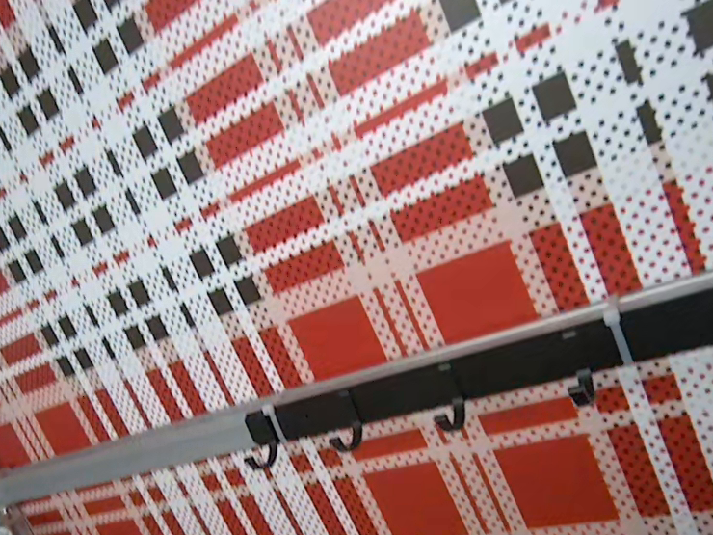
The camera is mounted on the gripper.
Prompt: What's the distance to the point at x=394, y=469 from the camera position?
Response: 53.4 cm

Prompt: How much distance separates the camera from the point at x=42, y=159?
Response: 55.7 cm

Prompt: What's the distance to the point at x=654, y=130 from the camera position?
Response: 39.3 cm

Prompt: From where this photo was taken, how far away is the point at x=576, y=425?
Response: 46.8 cm

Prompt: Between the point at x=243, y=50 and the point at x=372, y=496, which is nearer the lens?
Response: The point at x=243, y=50

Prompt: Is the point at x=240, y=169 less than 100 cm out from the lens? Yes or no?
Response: Yes

